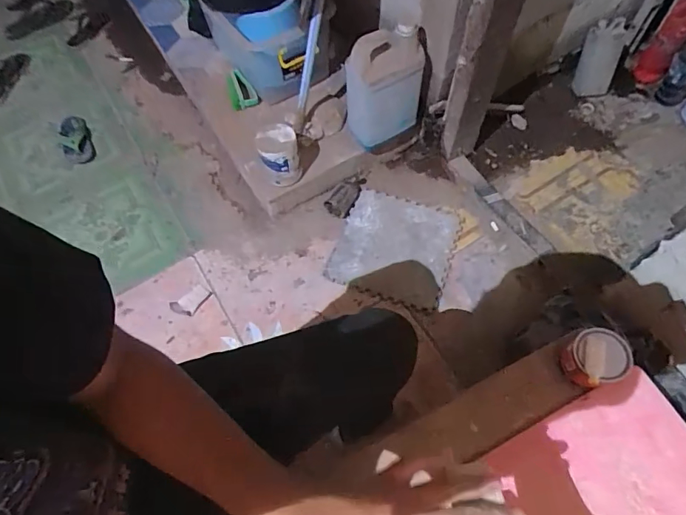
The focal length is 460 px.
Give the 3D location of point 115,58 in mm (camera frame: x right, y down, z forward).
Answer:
(-793, -695, 1610)

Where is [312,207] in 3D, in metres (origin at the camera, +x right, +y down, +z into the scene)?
(-0.087, -0.141, 1.302)

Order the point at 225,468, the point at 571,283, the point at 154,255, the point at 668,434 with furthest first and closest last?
1. the point at 154,255
2. the point at 571,283
3. the point at 668,434
4. the point at 225,468

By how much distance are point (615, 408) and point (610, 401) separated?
10 mm

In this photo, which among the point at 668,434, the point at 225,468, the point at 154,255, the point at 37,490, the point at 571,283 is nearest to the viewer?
the point at 37,490

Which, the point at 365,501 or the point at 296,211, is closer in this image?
the point at 365,501

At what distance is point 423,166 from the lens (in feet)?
4.494

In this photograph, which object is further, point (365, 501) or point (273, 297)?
point (273, 297)

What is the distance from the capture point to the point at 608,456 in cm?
62.6

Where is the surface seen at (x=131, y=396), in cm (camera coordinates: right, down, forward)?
(-18.8, 12.3, 40.9)

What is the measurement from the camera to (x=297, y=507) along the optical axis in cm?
35.0

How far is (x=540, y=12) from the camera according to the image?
1.120 metres

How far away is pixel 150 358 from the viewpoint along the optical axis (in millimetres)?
426

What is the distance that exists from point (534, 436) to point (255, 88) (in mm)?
1140

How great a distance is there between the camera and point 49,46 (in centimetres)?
158.4

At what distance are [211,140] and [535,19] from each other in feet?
3.109

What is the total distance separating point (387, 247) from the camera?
123.2 cm

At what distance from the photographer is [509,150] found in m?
1.354

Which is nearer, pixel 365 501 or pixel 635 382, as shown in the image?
pixel 365 501

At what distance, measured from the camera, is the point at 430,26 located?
43.92 inches

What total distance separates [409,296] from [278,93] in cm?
70.5

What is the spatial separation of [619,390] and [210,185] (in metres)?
1.113

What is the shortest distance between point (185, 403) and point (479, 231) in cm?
100.3
